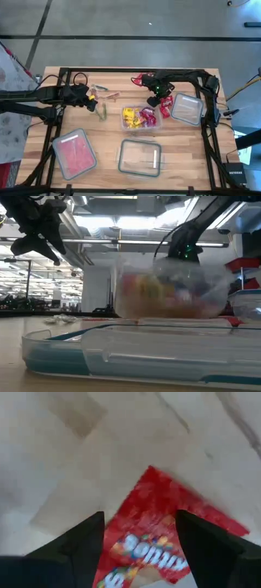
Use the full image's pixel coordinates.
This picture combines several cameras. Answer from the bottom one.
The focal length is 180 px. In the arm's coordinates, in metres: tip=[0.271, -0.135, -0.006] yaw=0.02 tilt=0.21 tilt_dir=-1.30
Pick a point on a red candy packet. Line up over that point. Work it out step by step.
Red candy packet: at (170, 527)
Going straight down, the gripper lands at: (142, 518)
Offset right in the image ~ 0.020 m
Offset up in the image ~ -0.010 m
Image right, in the arm's axes = (cos(yaw), sin(yaw)) = (cos(0.02), sin(0.02)) = (1.000, 0.020)
Image up, in the arm's axes = (-sin(yaw), cos(yaw)) = (-0.020, 1.000)
Move = offset right * image right + offset up * image up = 0.020 * (1.000, 0.020) + (-0.010) * (-0.020, 1.000) = (0.020, -0.010) m
New position = tip + move = (0.271, -0.135) + (0.020, -0.010) = (0.291, -0.145) m
Distance to move = sqrt(0.020**2 + (-0.010)**2) = 0.022 m
Lined up before the move (within 0.02 m)? 0.022 >= 0.02, so no
